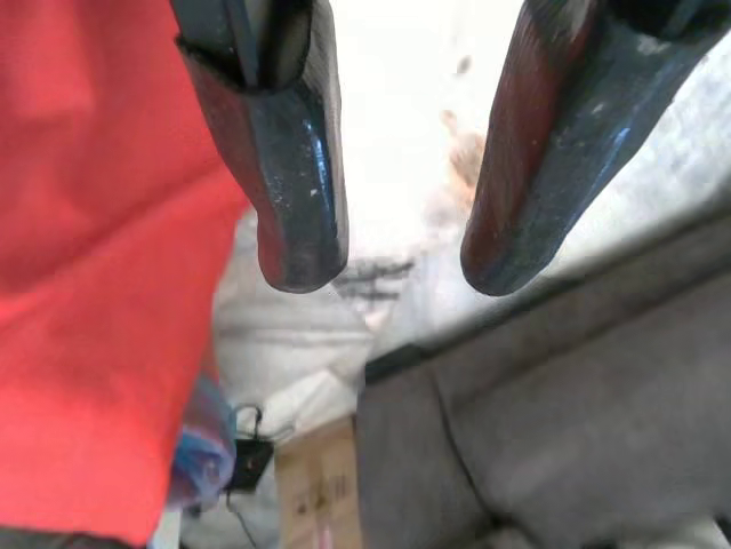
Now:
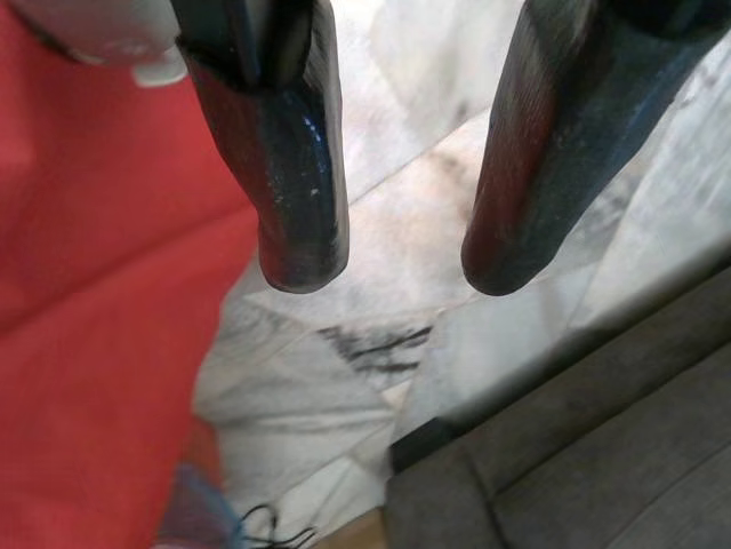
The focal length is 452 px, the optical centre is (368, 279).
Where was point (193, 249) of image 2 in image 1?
[215, 189]
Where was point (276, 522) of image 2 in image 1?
[261, 419]
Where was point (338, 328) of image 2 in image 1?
hidden
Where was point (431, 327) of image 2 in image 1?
[412, 264]
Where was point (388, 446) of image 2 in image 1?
[365, 363]
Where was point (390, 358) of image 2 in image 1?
[373, 287]
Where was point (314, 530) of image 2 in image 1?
[294, 428]
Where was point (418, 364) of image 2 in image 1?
[398, 295]
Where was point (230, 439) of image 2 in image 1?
[225, 346]
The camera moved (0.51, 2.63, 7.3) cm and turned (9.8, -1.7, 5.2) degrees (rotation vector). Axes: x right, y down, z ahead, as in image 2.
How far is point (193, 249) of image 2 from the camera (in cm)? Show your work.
In image 1: (215, 189)
Lens distortion: small
Without the rotation = (215, 189) rotated by (-9.8, 1.7, -5.2) degrees = (228, 281)
Disparity in x = 228 - 193 = 35 px
Pixels from centre = 228 - 368 = -140 px
Depth = (focal length * move right - pixels from centre * move ahead) / disparity = (452 * 0.51 - (-140) * 7.3) / 35 = (230.52 - (-1022)) / 35 = 1252.52 / 35 = 35.8 cm
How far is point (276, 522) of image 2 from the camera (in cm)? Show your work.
In image 1: (261, 419)
Lens distortion: small
Without the rotation = (261, 419) rotated by (-9.8, 1.7, -5.2) degrees = (285, 518)
Disparity in x = 285 - 276 = 9 px, too small to triangulate
Estimated depth ~ 95.2 cm
